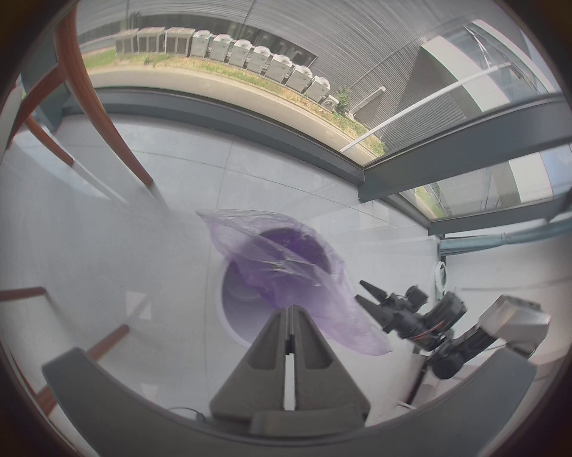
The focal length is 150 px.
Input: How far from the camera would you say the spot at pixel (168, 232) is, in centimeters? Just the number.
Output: 34.7
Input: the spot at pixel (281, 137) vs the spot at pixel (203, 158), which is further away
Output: spot at pixel (281, 137)
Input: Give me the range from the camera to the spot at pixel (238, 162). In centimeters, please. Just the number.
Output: 46.2
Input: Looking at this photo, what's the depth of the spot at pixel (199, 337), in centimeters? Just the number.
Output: 34.5
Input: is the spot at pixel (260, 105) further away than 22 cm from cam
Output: Yes.
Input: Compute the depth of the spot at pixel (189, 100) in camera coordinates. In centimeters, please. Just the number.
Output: 34.8
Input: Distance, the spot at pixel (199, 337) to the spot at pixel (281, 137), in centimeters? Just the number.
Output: 68.5
